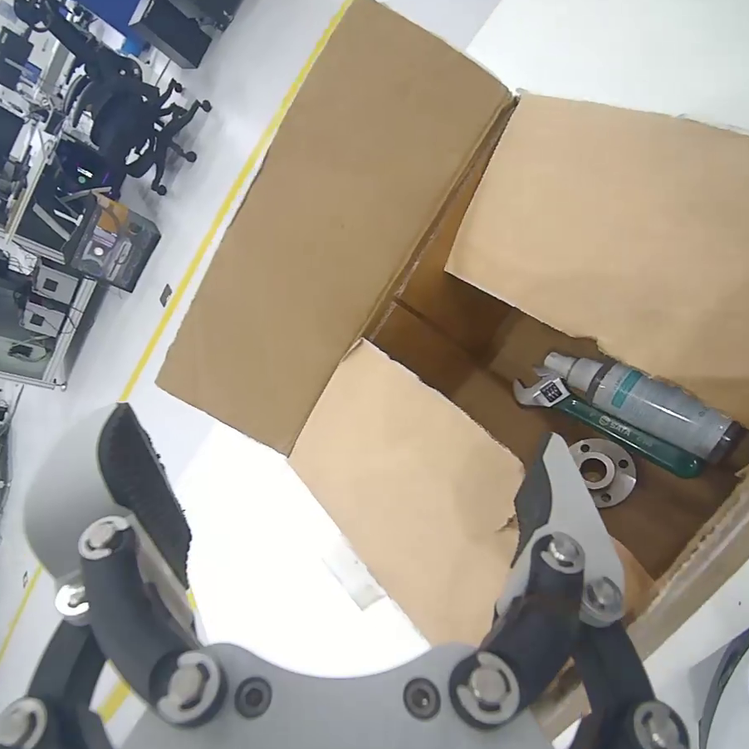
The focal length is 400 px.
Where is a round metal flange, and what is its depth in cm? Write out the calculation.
Pixel: (602, 470)
Opposite edges: (592, 438), (624, 500)
Size in the image = √((624 − 592)² + (500 − 438)²) = 70 px
Real size ≈ 5.3 cm
Distance from the camera = focal length × real size / size in the image = 400 × 5.3 / 70 = 30.3 cm
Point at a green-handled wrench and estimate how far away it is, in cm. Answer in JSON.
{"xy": [654, 452], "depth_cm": 28.7}
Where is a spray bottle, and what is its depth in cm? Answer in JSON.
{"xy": [643, 403], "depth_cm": 28.5}
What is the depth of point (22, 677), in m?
2.832
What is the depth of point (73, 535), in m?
0.083
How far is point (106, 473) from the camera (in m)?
0.088
